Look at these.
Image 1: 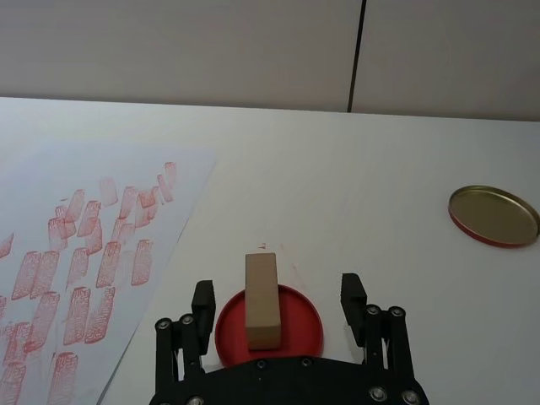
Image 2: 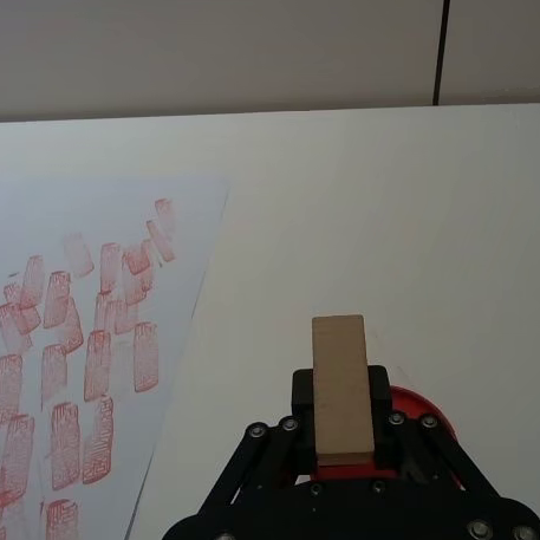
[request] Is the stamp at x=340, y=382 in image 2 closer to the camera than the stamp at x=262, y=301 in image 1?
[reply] yes
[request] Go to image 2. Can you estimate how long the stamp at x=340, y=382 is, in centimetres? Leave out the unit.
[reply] 4.8
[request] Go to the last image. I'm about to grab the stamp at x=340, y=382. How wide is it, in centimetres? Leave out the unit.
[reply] 1.8
